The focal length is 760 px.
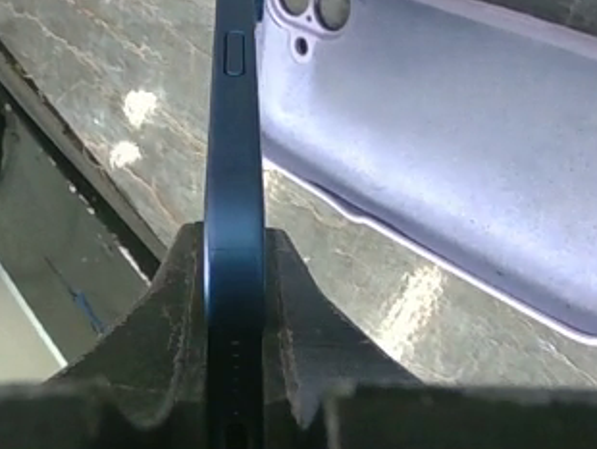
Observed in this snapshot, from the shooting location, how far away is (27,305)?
473 millimetres

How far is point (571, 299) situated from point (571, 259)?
1.2 centimetres

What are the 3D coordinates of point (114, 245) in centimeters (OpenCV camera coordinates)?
(-9.4, 1.0, 38.2)

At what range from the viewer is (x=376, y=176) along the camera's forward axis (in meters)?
0.249

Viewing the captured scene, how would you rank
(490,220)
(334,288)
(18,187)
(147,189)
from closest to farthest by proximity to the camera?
(490,220), (334,288), (147,189), (18,187)

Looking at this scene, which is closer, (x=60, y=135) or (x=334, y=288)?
(x=334, y=288)

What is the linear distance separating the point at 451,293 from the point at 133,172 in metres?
0.174

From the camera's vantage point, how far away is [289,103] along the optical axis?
0.267 m

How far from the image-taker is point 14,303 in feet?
1.615

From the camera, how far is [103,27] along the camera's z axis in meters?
0.337

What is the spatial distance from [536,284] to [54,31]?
268 mm

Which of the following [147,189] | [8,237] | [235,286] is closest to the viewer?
[235,286]

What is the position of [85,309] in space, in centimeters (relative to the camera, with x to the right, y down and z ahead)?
(-11.8, 4.7, 41.9)

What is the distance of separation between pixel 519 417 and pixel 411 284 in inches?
8.67

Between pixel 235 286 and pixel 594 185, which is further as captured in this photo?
pixel 594 185

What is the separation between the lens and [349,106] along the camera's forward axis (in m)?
0.248

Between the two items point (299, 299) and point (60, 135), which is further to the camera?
point (60, 135)

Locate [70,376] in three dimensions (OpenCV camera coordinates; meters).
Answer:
(-0.024, 0.016, 0.080)

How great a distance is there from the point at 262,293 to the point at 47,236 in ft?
1.181

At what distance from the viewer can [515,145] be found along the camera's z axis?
212mm

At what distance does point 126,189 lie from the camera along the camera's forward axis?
363mm

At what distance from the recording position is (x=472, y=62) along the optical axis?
0.697ft

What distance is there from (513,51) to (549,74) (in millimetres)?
12
